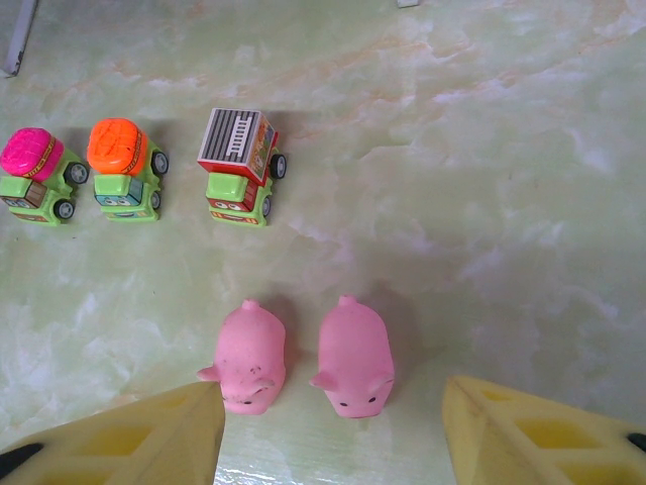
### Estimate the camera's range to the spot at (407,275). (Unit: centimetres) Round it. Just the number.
18

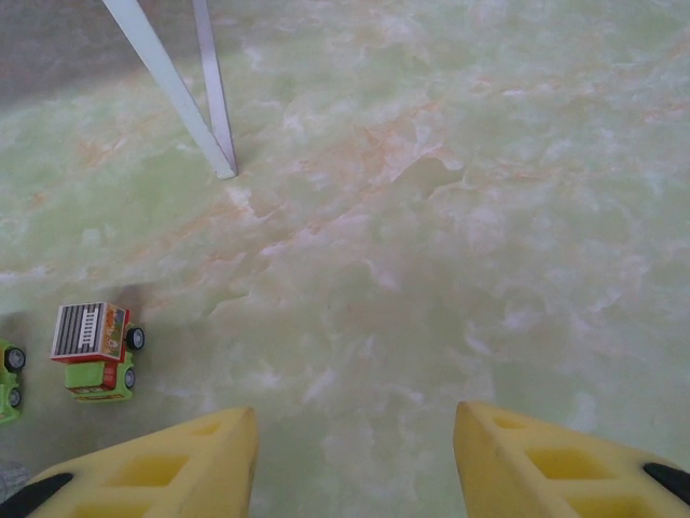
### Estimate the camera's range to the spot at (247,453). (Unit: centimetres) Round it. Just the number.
8

